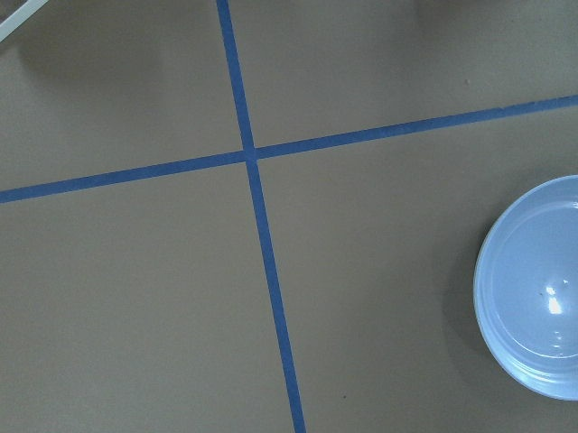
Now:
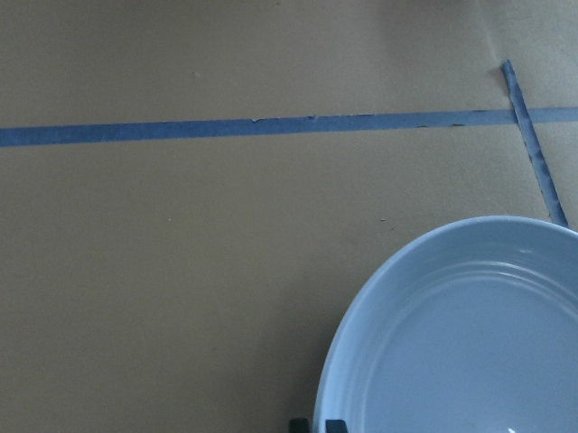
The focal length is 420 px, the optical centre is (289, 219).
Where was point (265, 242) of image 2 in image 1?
[510, 180]
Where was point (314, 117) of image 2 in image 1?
[535, 102]
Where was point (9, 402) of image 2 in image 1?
[404, 261]
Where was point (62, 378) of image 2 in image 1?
[424, 250]
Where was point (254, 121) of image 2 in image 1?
[502, 108]
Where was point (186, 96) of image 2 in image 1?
[464, 96]
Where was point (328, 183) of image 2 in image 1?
[543, 144]
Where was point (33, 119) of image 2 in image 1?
[388, 121]
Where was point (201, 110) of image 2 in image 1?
[473, 105]
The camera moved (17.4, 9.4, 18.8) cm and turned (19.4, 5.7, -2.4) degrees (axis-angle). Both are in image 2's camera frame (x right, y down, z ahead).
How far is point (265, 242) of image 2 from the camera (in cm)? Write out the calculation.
Same point in image 1: (510, 180)
Lens distortion: small
Without the rotation = (510, 180) rotated by (-19.4, -5.7, 2.4) degrees = (463, 331)
Shift in x = 463 - 265 = 198 px
Pixels from centre = 463 - 289 = 174 px
Depth = (focal length * move right - pixels from centre * move ahead) / shift = (420 * 17.4 - 174 * 18.8) / 198 = (7308 - 3271.2) / 198 = 4036.8 / 198 = 20.4 cm
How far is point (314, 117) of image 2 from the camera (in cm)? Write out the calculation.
Same point in image 1: (535, 102)
Lens distortion: small
Without the rotation = (535, 102) rotated by (-19.4, -5.7, 2.4) degrees = (477, 258)
Shift in x = 477 - 314 = 163 px
Pixels from centre = 477 - 289 = 188 px
Depth = (focal length * move right - pixels from centre * move ahead) / shift = (420 * 17.4 - 188 * 18.8) / 163 = (7308 - 3534.4) / 163 = 3773.6 / 163 = 23.2 cm
